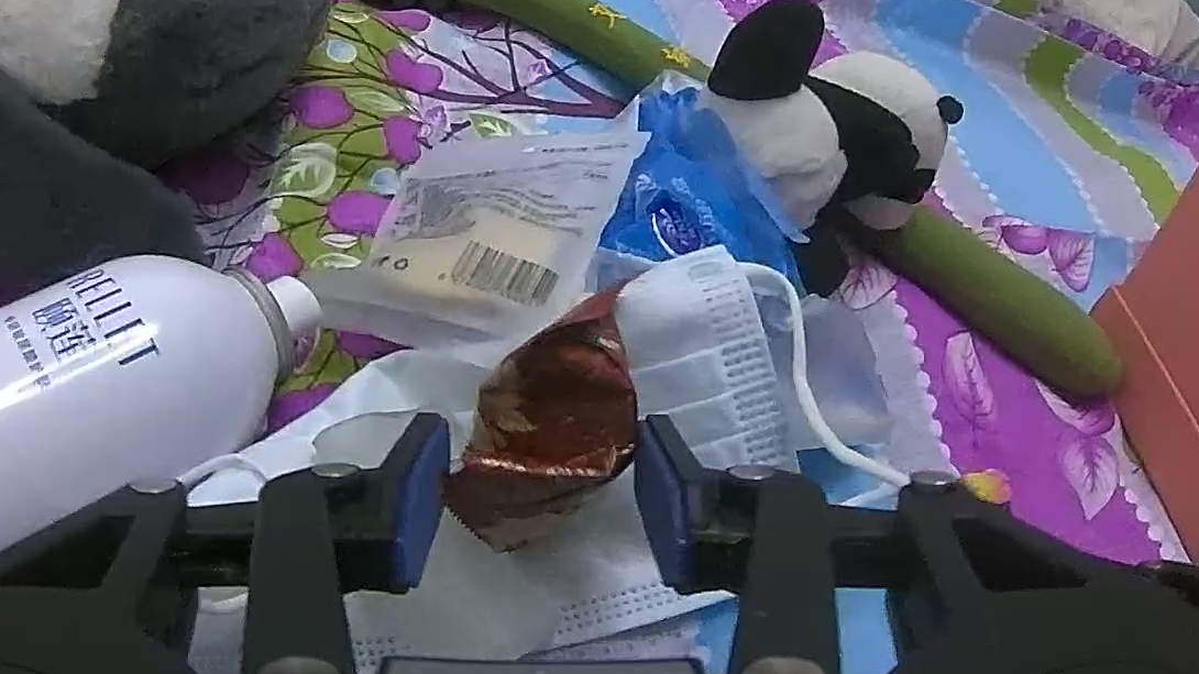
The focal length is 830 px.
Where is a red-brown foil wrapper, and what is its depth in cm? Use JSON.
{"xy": [554, 428], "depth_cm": 16.1}
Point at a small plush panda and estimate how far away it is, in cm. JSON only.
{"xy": [848, 135], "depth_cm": 25.4}
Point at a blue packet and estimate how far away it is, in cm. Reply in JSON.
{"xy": [689, 195], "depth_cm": 22.5}
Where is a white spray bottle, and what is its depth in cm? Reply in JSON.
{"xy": [139, 368], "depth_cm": 15.6}
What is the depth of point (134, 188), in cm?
20.0
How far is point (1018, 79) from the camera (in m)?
0.490
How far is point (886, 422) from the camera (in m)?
0.222
